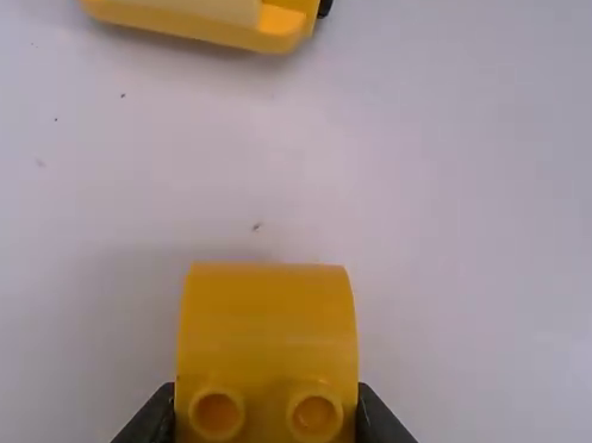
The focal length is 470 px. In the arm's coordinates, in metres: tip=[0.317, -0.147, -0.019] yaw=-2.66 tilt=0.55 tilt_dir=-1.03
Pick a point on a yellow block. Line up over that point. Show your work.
Yellow block: at (266, 335)
Spot straight below the gripper: (260, 410)
Error right in the image ≈ 0.002 m
Error up in the image ≈ 0.017 m
Image right, in the arm's axes = (cos(yaw), sin(yaw)) = (cos(-2.66), sin(-2.66)) = (-0.886, -0.463)
Image up, in the arm's axes = (-sin(yaw), cos(yaw)) = (0.463, -0.886)
Move = error right * image right + error up * image up = 0.002 * (-0.886, -0.463) + 0.017 * (0.463, -0.886) = (0.006, -0.016) m
New position = tip + move = (0.317, -0.147) + (0.006, -0.016) = (0.323, -0.163) m
Length of the move = sqrt(0.006^2 + (-0.016)^2) = 0.017 m
Lined up before the move (within 0.02 m)? 0.017 < 0.02, so yes
